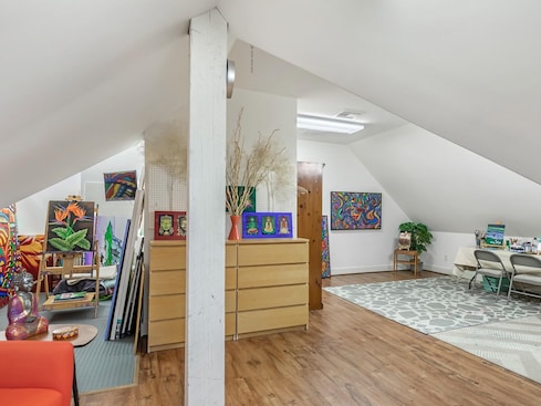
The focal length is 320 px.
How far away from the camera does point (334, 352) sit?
304cm

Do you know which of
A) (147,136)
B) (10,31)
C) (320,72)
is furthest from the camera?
(147,136)

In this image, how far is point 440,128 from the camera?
1.96 m

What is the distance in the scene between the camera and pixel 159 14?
169cm

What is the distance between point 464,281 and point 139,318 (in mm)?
5677

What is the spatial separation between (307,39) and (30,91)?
1.40m

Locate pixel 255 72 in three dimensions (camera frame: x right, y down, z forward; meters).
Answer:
(-0.15, -1.39, 3.50)

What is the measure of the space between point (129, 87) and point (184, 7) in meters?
0.79

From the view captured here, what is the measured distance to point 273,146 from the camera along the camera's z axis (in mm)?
4089

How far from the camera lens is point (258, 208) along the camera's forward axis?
405 centimetres

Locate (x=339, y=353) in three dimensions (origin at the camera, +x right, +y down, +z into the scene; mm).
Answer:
(655, 1421, 3012)

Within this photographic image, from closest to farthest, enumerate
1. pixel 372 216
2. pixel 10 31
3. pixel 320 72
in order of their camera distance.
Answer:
pixel 10 31 → pixel 320 72 → pixel 372 216

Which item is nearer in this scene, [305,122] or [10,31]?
[10,31]

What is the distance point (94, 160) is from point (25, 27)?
3.46m

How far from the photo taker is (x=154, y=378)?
2.62 metres

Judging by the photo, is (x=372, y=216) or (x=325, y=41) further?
(x=372, y=216)

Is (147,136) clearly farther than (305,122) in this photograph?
No

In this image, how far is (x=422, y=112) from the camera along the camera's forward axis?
1908 mm

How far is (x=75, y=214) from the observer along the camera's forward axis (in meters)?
4.67

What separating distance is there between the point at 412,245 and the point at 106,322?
574 cm

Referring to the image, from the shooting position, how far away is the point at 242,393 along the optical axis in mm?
2363

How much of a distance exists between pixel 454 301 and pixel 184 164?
13.9 feet

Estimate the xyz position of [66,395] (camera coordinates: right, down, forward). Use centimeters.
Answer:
(-100, 95, 167)
